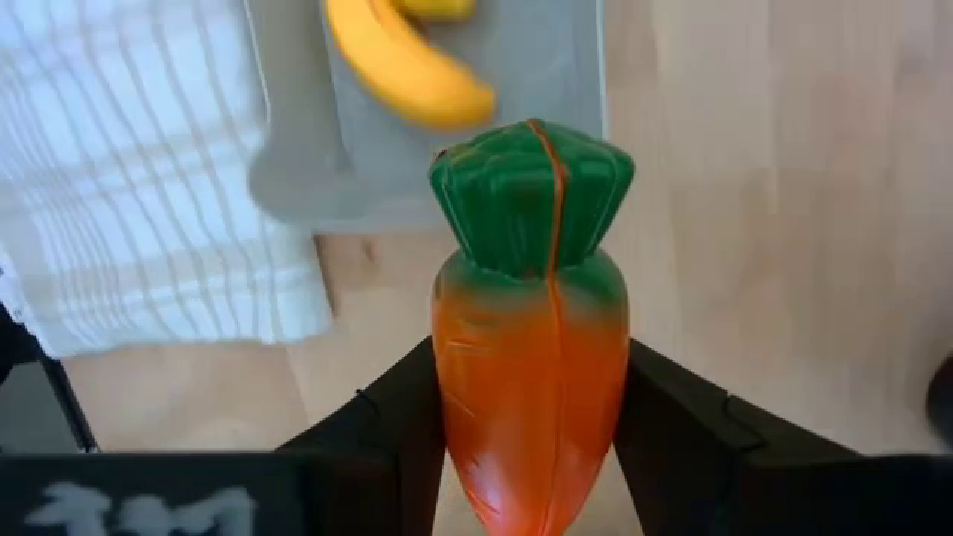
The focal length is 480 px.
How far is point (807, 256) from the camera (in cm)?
22.0
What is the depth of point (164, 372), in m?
0.310
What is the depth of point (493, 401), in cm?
7.5
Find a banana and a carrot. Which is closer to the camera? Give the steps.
Banana: pixel (425, 84), depth ≈ 19.7 cm
Carrot: pixel (530, 183), depth ≈ 6.6 cm
Compare the depths: 6.6 < 19.7
Closer: carrot
